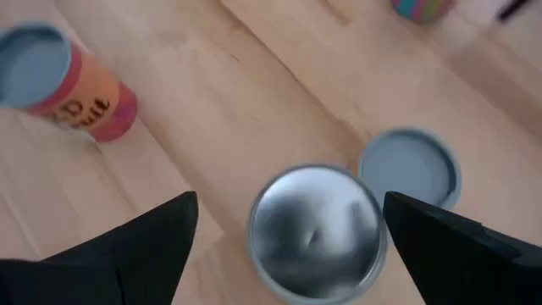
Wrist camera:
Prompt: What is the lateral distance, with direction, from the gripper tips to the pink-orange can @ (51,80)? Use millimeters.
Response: Roughly 156 mm left.

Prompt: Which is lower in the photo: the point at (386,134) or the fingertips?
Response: In the photo, the fingertips appear lower than the point at (386,134).

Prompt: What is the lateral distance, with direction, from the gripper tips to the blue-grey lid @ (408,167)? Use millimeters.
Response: Roughly 82 mm right.

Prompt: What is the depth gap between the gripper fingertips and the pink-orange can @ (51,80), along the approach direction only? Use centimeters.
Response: Something like 9.2 cm.

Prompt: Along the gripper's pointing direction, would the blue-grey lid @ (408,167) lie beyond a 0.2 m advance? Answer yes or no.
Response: No

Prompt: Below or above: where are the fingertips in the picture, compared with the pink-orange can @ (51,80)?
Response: In the picture, the fingertips are below the pink-orange can @ (51,80).

